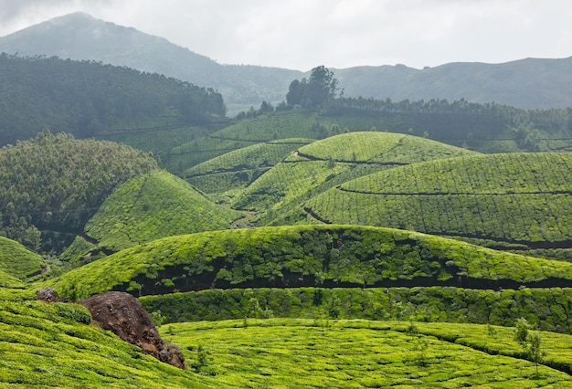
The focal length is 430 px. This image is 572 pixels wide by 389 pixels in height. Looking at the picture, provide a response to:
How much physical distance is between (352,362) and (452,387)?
46.1ft

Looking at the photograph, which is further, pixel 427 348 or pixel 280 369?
pixel 427 348

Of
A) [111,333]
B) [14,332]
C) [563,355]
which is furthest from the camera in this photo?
[563,355]

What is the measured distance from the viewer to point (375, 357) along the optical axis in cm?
6538

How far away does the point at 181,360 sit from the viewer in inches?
1898

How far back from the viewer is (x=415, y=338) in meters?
75.9

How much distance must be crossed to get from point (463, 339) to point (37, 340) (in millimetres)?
65330

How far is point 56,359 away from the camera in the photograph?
3183 centimetres

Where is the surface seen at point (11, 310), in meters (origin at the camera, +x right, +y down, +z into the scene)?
(-24.06, 10.21, 38.09)

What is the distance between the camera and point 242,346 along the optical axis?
65.1m

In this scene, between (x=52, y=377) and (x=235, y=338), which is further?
(x=235, y=338)

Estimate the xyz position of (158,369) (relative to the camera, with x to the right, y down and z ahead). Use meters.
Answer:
(-11.82, 16.23, 40.31)

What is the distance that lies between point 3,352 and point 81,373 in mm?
5437

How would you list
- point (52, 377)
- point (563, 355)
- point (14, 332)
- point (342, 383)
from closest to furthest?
point (52, 377) → point (14, 332) → point (342, 383) → point (563, 355)

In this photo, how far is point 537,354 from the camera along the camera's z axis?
63531 millimetres

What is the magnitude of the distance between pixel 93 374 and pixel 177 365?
16.8 m

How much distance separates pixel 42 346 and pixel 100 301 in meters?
12.9

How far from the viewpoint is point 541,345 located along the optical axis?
72312 millimetres

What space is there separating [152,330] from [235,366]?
11.7m

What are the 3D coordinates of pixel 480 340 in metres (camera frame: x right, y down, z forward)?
(32.91, 24.71, 73.69)

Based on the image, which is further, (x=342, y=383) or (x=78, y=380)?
(x=342, y=383)

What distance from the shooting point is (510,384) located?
54312 millimetres

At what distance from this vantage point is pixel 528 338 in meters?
66.8
